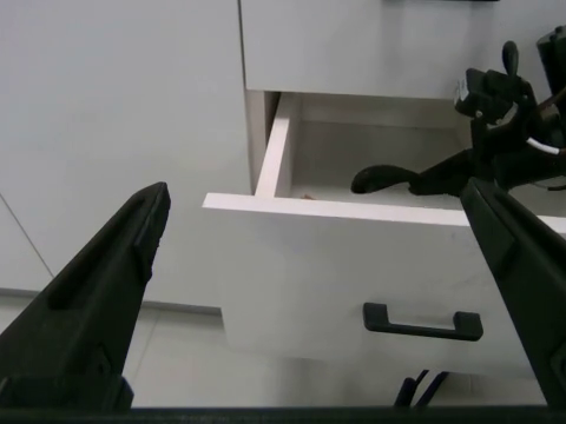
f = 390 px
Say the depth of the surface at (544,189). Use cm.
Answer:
Approximately 40.3 cm.
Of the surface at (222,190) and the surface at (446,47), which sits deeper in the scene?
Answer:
Probably the surface at (222,190).
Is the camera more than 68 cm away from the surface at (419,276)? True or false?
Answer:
false
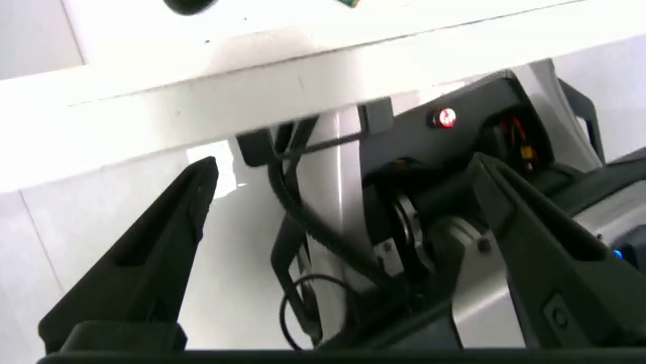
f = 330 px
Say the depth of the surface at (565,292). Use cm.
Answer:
Approximately 7.7 cm.
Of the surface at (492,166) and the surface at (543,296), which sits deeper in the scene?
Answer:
Probably the surface at (492,166).
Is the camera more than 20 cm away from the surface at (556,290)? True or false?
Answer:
false
